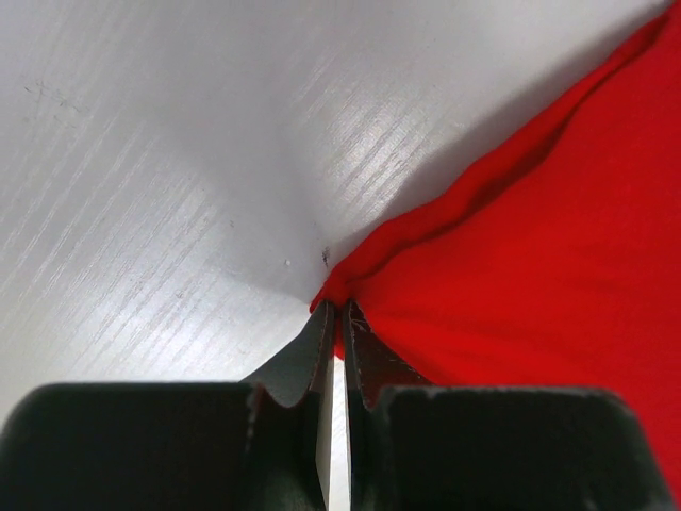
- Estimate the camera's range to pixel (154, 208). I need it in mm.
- ~122mm
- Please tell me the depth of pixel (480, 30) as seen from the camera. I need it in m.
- ~0.107m
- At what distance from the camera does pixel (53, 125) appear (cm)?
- ~10.6cm
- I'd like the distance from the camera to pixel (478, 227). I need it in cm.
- ~12.8cm
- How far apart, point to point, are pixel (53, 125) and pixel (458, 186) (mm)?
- ~112mm
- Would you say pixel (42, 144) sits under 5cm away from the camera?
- no
